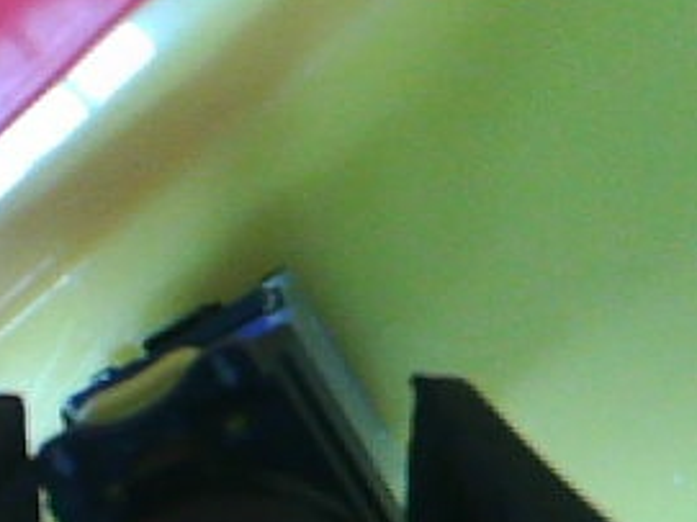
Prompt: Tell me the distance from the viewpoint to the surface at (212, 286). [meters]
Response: 0.166

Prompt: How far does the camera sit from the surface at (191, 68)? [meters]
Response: 0.130

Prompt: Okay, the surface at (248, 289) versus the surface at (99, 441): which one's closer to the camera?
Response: surface at (99, 441)

